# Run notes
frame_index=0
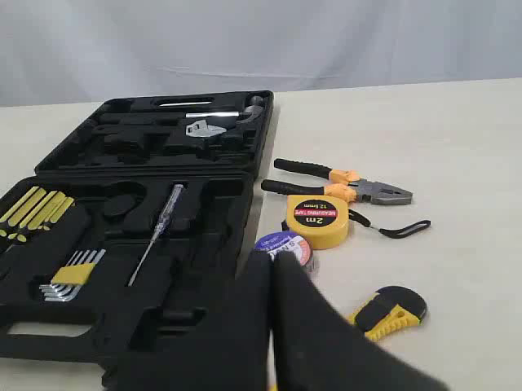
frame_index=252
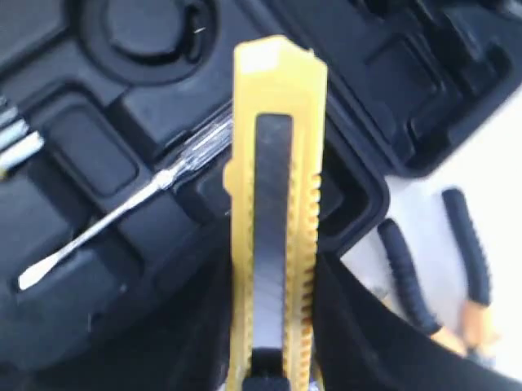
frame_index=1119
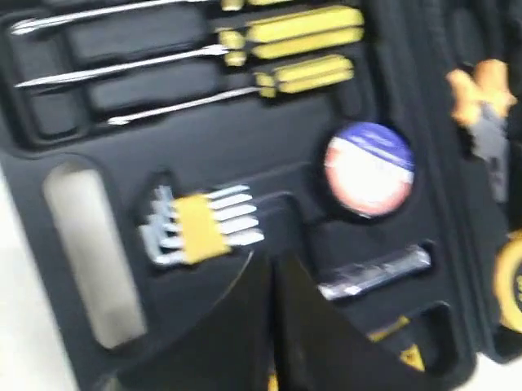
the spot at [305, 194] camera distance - 9.2 in
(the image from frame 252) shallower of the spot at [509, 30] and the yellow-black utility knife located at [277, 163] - The yellow-black utility knife located at [277, 163]
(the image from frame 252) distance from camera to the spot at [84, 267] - 6.7 in
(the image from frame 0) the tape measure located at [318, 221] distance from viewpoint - 14.3 in
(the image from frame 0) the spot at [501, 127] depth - 19.4 in
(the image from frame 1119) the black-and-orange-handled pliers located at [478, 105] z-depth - 10.1 in
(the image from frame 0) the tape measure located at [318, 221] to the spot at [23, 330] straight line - 10.0 in
